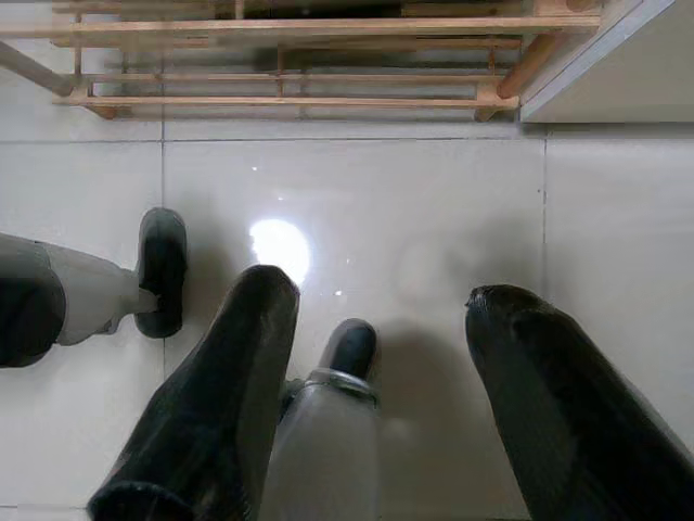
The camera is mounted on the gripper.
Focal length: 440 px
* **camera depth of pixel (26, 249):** 34.7 cm
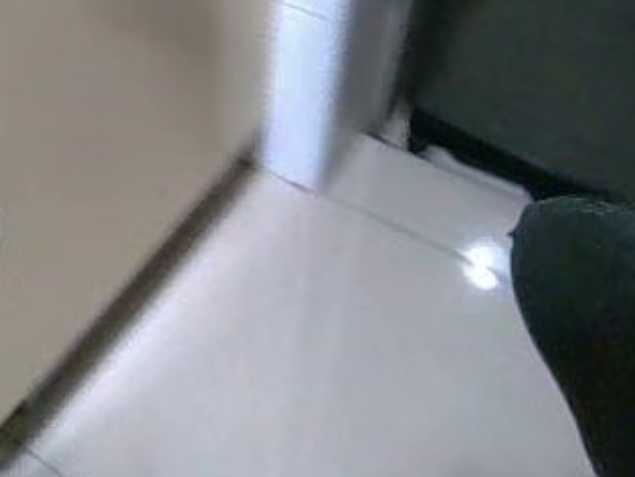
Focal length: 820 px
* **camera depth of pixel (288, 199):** 99.6 cm
